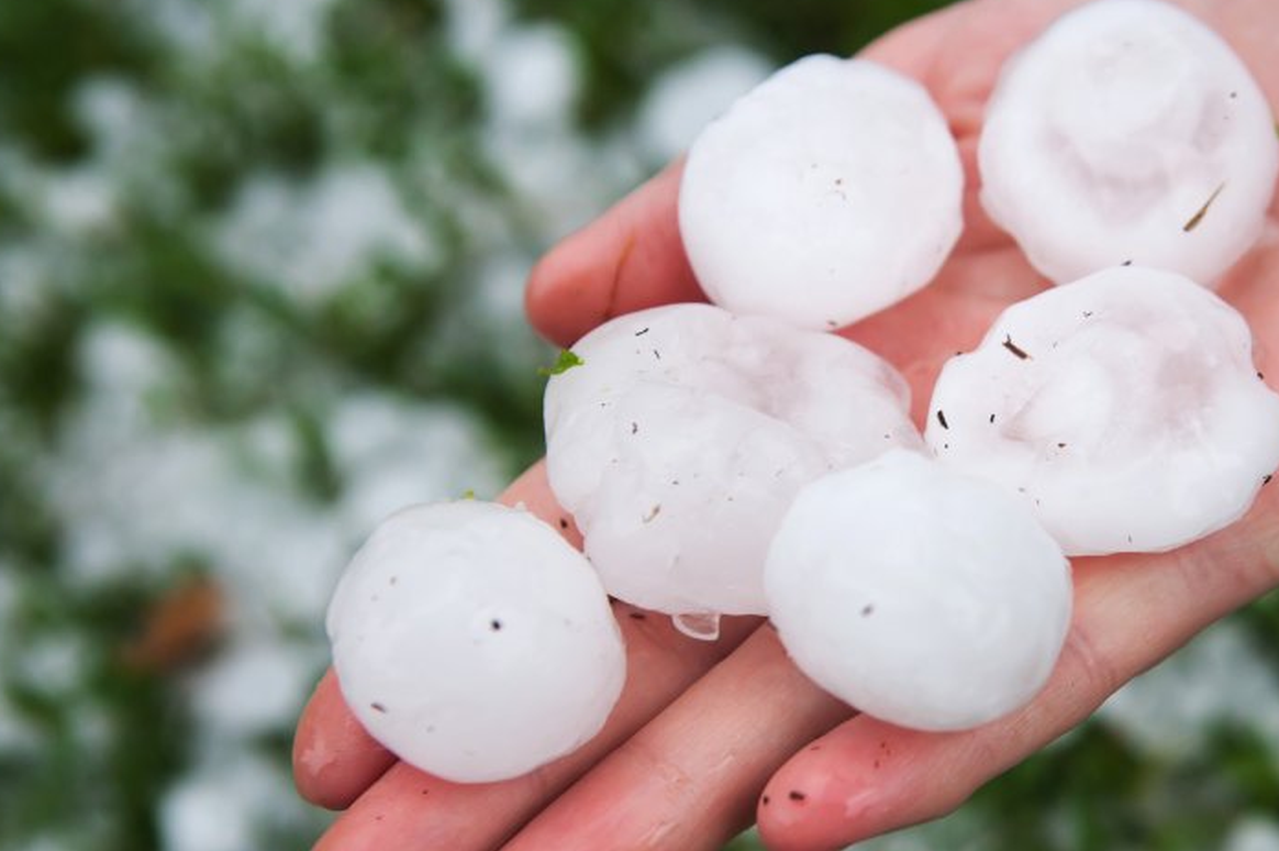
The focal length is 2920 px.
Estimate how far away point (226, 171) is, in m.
0.492
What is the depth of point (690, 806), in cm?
32.6
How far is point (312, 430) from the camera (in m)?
0.450
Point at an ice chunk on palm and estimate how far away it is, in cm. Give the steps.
Pixel: (709, 446)
Edge pixels: (571, 512), (885, 362)
Apparent span = √((885 - 571)² + (512 - 362)²) = 348 px
Actual span ≈ 4.1 cm
Distance = focal length · actual span / apparent span = 2920 · 4.1 / 348 = 34.4 cm
